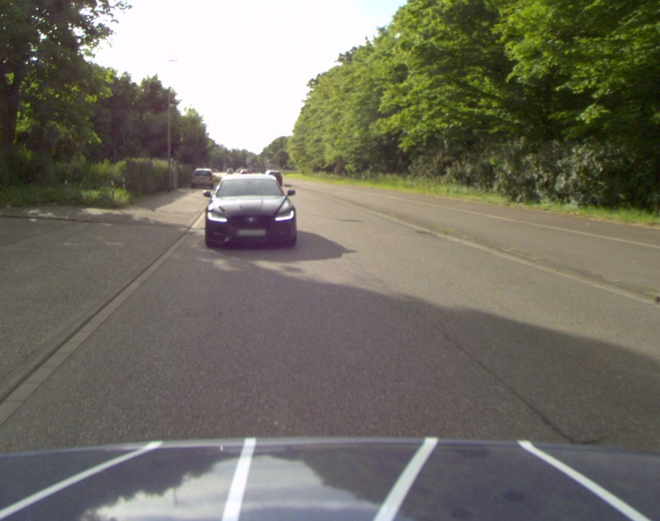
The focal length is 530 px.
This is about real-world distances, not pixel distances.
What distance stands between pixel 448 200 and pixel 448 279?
19.1 m

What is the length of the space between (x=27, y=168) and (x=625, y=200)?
64.4ft

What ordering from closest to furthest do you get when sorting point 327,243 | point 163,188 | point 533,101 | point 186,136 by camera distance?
point 327,243 < point 533,101 < point 163,188 < point 186,136

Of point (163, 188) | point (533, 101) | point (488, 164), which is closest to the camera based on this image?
point (533, 101)

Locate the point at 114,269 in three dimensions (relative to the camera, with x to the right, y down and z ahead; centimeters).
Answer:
(-369, 17, 874)

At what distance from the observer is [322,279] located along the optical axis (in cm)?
916

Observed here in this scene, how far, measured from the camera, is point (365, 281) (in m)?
9.25

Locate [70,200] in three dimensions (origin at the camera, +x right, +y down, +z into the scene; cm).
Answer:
(-913, -200, 1745)

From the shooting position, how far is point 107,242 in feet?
38.4

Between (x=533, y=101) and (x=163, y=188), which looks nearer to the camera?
(x=533, y=101)

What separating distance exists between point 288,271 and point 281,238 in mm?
1920

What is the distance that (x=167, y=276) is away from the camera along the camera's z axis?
8358mm

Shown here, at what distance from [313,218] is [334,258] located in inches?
367

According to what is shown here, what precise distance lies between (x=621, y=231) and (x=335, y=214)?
10680mm

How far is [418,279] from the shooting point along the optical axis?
31.6 ft

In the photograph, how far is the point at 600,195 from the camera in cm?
1694

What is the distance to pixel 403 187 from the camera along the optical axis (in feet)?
118

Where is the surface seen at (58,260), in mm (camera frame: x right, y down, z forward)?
(-4944, 38, 9158)

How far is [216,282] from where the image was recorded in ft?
26.0

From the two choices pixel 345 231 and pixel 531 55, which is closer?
pixel 531 55

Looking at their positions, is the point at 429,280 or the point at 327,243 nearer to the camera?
the point at 429,280

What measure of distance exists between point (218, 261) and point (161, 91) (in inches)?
2432

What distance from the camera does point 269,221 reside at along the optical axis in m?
11.3
